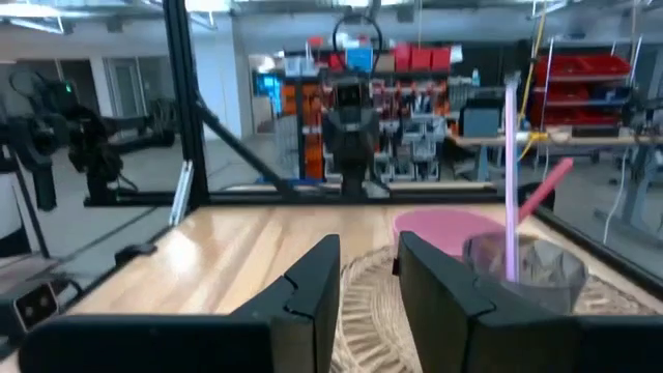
Input: What is the distance that the fingertips are from the pink straw seen at (563, 167)?
a. 37.3 cm
b. 20.0 cm
Output: a.
Input: How big is the sideways gap from the hand to the pink bowl seen at (445, 226), and which way?
a. left 15.4 cm
b. right 15.4 cm
Output: b.
Input: how far forward must the claw go to be level with the pink bowl seen at (445, 226)
a. 22.0 cm
b. 14.0 cm
c. 34.5 cm
d. 54.3 cm
Output: c.
